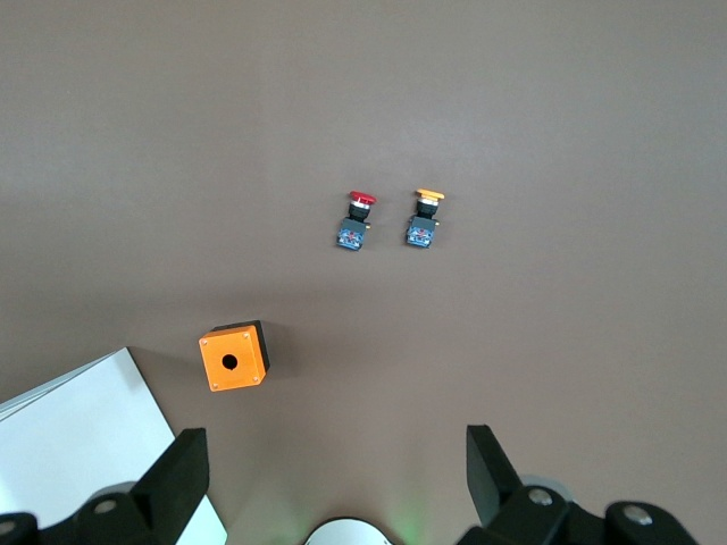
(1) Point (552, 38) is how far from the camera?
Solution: Approximately 587 millimeters.
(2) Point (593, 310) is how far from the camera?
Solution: Approximately 647 millimeters.
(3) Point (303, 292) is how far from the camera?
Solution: Approximately 650 millimeters.
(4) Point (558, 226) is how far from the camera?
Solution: Approximately 628 millimeters.
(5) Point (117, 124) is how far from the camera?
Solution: Approximately 616 millimeters.
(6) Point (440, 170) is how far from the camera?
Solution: Approximately 619 millimeters.
